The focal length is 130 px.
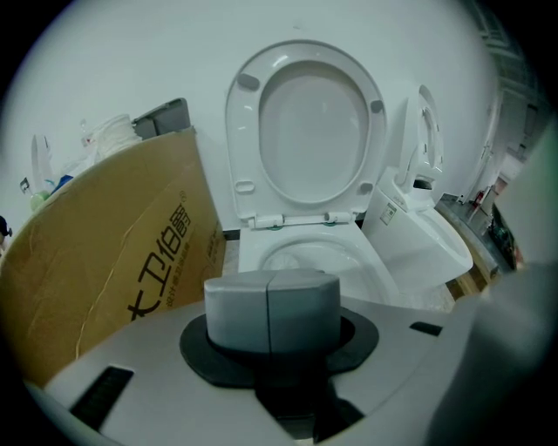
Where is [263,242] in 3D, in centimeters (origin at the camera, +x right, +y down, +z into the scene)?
(-3.5, 4.7, 32.9)

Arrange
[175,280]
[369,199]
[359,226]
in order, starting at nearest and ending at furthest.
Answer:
1. [175,280]
2. [369,199]
3. [359,226]

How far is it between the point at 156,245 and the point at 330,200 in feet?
1.38

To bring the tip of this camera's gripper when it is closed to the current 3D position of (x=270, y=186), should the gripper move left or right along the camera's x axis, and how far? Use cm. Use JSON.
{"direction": "left", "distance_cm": 2.3}

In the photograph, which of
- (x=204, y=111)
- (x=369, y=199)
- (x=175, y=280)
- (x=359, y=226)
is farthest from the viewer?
(x=359, y=226)

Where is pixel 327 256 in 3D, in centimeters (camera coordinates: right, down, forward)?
(15.9, 10.3, 39.8)

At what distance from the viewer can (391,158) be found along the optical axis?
0.56m

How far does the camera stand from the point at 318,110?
8.09 inches

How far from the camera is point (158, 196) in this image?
24.0 cm

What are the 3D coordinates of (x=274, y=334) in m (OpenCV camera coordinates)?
(-0.002, 0.066, 0.065)

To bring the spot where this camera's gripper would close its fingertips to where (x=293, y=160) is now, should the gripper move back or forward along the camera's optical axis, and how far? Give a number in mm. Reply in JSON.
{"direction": "forward", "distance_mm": 149}

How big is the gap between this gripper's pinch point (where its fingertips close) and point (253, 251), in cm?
20.9

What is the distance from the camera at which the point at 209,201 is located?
0.58 metres

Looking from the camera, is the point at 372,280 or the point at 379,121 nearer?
the point at 379,121

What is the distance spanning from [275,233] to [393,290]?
32.7 cm

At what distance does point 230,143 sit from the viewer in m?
0.21

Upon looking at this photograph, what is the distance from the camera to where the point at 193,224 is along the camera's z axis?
0.40 meters

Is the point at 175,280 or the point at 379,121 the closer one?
the point at 379,121

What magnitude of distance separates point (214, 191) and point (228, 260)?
38.6 centimetres

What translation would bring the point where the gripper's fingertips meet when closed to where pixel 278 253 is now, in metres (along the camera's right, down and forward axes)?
(-0.005, 0.032, 0.262)

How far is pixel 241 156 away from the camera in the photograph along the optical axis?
8.99 inches

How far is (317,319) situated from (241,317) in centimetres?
4.4

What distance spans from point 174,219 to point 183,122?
28.7cm

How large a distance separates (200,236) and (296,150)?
438 mm

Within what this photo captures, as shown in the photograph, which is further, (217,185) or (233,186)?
(217,185)

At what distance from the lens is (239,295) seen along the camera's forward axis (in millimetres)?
68

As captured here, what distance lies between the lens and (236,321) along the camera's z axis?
0.07 m
